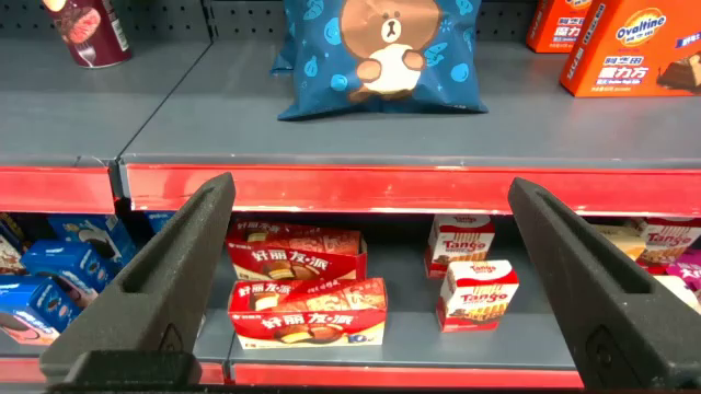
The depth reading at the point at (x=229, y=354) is 0.608 metres.
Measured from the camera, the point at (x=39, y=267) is 0.589 metres away.
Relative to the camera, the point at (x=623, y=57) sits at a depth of 0.361 metres.
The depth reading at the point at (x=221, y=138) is 0.329 metres.
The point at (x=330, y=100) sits 0.339 metres from the camera.
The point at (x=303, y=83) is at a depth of 0.337 metres.
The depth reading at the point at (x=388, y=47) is 0.329 metres.
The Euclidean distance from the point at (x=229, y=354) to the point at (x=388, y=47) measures 0.547 metres.
